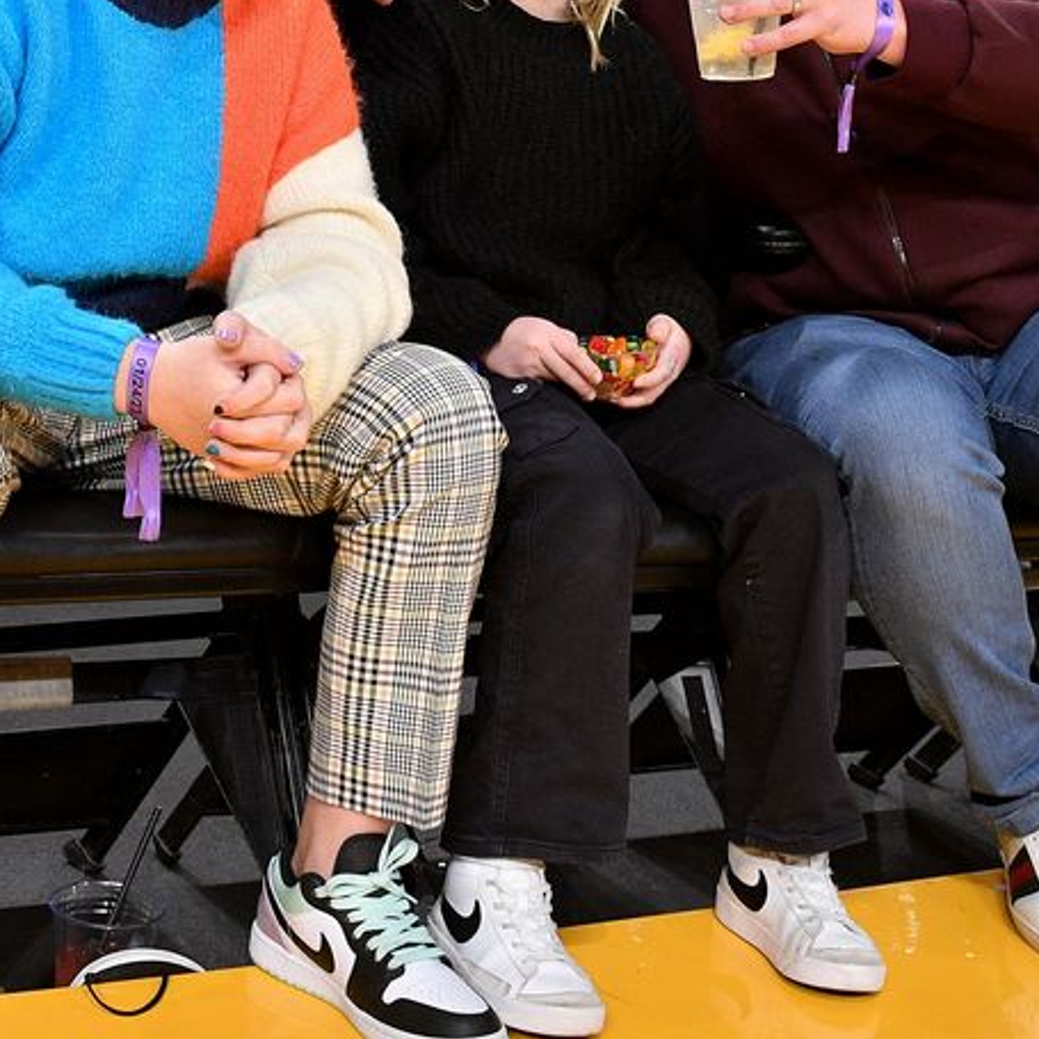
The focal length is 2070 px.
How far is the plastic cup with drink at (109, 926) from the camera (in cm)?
190.9
